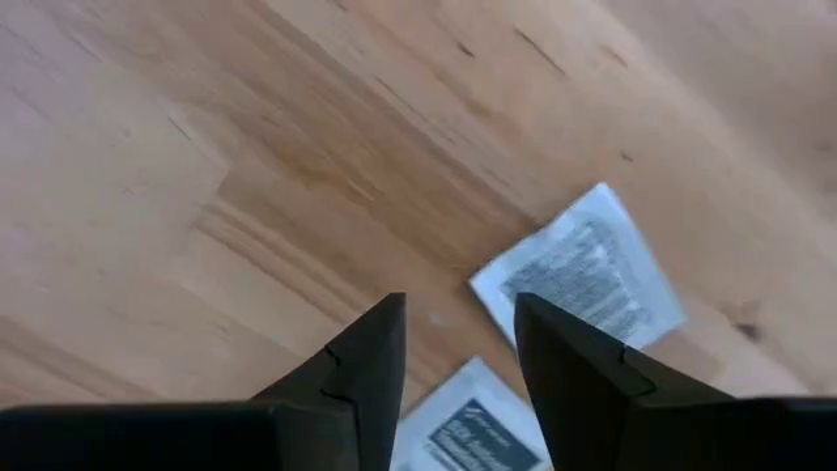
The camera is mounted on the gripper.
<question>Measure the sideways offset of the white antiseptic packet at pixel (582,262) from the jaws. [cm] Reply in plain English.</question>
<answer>I need to move sideways to line up with the white antiseptic packet at pixel (582,262), and the move is 3.7 centimetres to the right.</answer>
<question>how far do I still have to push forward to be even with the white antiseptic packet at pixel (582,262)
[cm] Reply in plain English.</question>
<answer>Counting only the direction the gripper points, the white antiseptic packet at pixel (582,262) is ahead of the jaw tips by 2.3 centimetres.</answer>
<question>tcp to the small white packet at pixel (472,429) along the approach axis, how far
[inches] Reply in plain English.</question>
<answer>Along the tool axis, the small white packet at pixel (472,429) sits beyond the tool tip by 0.5 inches.</answer>
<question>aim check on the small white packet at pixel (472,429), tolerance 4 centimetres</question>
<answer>No</answer>
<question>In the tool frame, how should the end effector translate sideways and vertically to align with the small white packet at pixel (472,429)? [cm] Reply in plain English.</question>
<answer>To line the gripper up with the small white packet at pixel (472,429) in its own frame, it should move 0.5 centimetres to the right and 5.3 centimetres down.</answer>
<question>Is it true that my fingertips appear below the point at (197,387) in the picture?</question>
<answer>No.</answer>
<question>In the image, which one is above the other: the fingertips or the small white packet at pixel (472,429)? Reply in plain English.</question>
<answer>The fingertips appear above the small white packet at pixel (472,429) in the image.</answer>
